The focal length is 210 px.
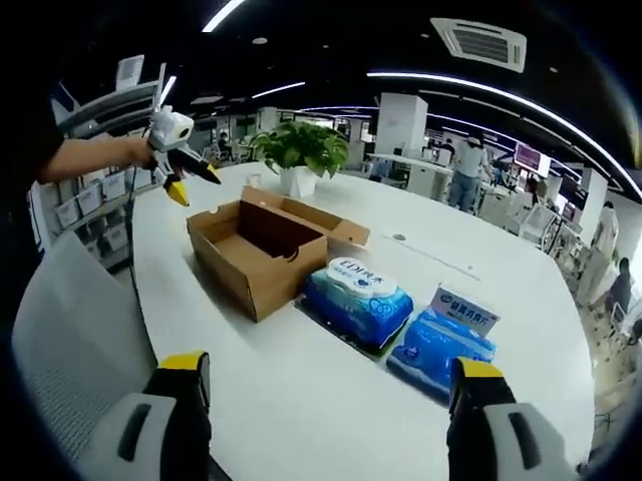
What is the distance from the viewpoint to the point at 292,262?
0.30m

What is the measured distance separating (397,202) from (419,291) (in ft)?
1.88

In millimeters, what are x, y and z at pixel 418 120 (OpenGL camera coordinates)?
(2310, 3651, -4322)

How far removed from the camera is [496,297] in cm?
36.3

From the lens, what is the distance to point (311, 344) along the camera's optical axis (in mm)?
271

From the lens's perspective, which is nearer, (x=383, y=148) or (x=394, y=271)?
(x=394, y=271)

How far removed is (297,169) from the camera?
722 millimetres

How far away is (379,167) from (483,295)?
13.984ft

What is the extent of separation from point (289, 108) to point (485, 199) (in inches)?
233.98

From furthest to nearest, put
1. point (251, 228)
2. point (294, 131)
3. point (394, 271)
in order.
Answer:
point (294, 131) → point (251, 228) → point (394, 271)

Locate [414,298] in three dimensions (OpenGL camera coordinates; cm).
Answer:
(15.3, -7.0, -36.0)

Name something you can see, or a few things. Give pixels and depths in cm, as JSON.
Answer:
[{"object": "wipes pack", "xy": [358, 302], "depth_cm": 26.1}]

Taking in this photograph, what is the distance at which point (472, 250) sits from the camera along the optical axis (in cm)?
54.1

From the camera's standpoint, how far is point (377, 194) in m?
0.92

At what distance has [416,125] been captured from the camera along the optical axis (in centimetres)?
436.1

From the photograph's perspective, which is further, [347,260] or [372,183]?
[372,183]

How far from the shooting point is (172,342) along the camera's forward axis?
0.23m

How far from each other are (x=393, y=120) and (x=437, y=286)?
5.67 meters
